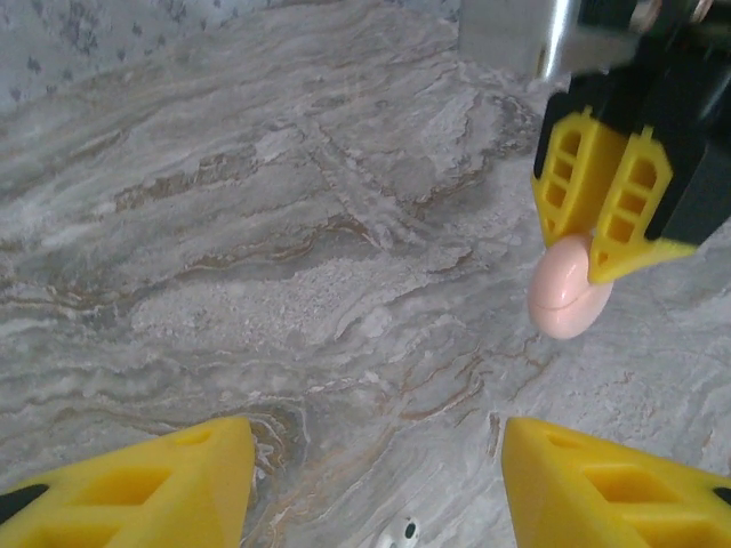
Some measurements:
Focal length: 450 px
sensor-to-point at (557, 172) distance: 7.6 in
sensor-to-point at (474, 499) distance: 8.4 in
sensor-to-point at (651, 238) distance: 6.4 in
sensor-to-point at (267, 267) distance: 11.9 in
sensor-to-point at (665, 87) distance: 5.8 in
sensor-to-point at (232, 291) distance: 11.4 in
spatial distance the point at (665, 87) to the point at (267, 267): 9.3 in
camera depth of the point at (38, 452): 8.7 in
